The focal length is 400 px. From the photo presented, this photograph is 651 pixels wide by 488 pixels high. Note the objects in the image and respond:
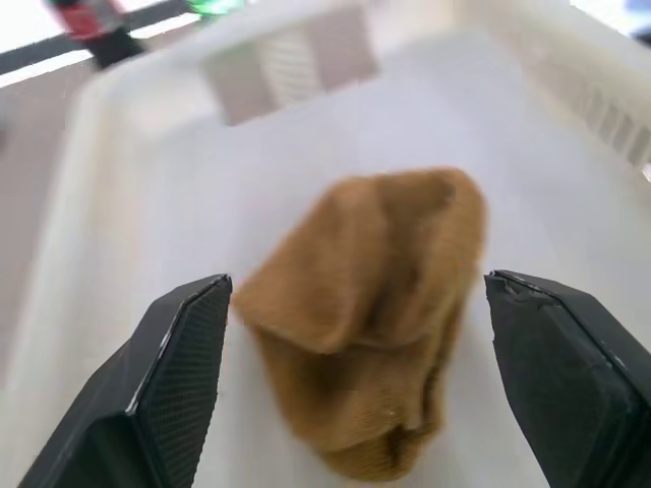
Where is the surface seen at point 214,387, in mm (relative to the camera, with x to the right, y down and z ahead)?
(-23, 31, 86)

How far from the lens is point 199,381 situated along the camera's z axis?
7.7 centimetres

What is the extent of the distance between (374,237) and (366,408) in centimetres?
5.2

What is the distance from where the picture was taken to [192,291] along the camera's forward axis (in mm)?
82

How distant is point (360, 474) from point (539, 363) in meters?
0.065

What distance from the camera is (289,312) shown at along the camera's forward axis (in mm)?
131

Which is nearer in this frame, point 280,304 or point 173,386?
point 173,386

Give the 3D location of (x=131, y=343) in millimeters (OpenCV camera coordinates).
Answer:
(-31, 16, 66)

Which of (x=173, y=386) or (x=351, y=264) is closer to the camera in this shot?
(x=173, y=386)

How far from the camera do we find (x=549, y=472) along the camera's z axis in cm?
7.1

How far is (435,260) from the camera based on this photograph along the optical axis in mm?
116

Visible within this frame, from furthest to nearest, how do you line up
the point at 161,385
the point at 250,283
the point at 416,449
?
1. the point at 250,283
2. the point at 416,449
3. the point at 161,385

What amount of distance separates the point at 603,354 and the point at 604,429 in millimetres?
11

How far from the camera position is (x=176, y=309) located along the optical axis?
7.3 cm

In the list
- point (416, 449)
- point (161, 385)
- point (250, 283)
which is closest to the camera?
point (161, 385)

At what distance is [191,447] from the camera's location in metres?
0.071

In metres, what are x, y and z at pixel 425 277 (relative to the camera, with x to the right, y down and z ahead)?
(0.030, 0.010, 0.117)

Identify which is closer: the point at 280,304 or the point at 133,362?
the point at 133,362

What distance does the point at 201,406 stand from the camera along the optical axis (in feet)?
0.254

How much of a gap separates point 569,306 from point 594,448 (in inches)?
0.90

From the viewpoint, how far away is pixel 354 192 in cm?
14.3
